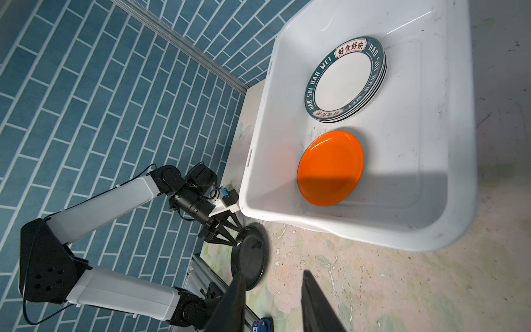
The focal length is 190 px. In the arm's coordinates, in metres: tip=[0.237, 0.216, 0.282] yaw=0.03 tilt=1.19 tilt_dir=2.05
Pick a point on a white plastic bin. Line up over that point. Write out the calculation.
White plastic bin: at (359, 235)
Spot straight below the gripper: (415, 284)
Offset right in the image: about -0.001 m
Offset up in the image: about 0.039 m
Image right, in the arm's axes = (cos(yaw), sin(yaw)) = (cos(0.03), sin(0.03)) = (1.000, 0.030)
Image up, in the arm's axes = (-sin(yaw), cos(yaw)) = (-0.030, 1.000)
Move = offset right * image right + offset up * image up = -0.001 * (1.000, 0.030) + 0.039 * (-0.030, 1.000) = (-0.002, 0.039) m
New position = tip + move = (0.237, 0.216) + (-0.002, 0.039) = (0.235, 0.255) m
Length of the move = sqrt((-0.002)^2 + 0.039^2) = 0.039 m
Lined up to begin with (within 0.02 m)? 0.039 >= 0.02, so no
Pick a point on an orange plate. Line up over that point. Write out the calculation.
Orange plate: at (330, 168)
Spot straight below the gripper: (415, 284)
Offset right in the image: about -0.078 m
Offset up in the image: about 0.199 m
Image right, in the arm's axes = (cos(yaw), sin(yaw)) = (cos(0.03), sin(0.03)) = (1.000, 0.030)
Image up, in the arm's axes = (-sin(yaw), cos(yaw)) = (-0.030, 1.000)
Move = offset right * image right + offset up * image up = -0.078 * (1.000, 0.030) + 0.199 * (-0.030, 1.000) = (-0.084, 0.197) m
New position = tip + move = (0.237, 0.216) + (-0.084, 0.197) = (0.153, 0.413) m
Length of the move = sqrt((-0.084)^2 + 0.197^2) = 0.214 m
Lined up to begin with (within 0.02 m)? 0.214 >= 0.02, so no
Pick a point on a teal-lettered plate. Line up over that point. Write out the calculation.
Teal-lettered plate: at (344, 79)
Spot straight below the gripper: (415, 284)
Offset right in the image: about 0.002 m
Offset up in the image: about 0.375 m
Image right, in the arm's axes = (cos(yaw), sin(yaw)) = (cos(0.03), sin(0.03)) = (1.000, 0.030)
Image up, in the arm's axes = (-sin(yaw), cos(yaw)) = (-0.030, 1.000)
Move = offset right * image right + offset up * image up = 0.002 * (1.000, 0.030) + 0.375 * (-0.030, 1.000) = (-0.009, 0.375) m
New position = tip + move = (0.237, 0.216) + (-0.009, 0.375) = (0.228, 0.591) m
Length of the move = sqrt((-0.009)^2 + 0.375^2) = 0.375 m
Lined up to begin with (within 0.02 m)? 0.375 >= 0.02, so no
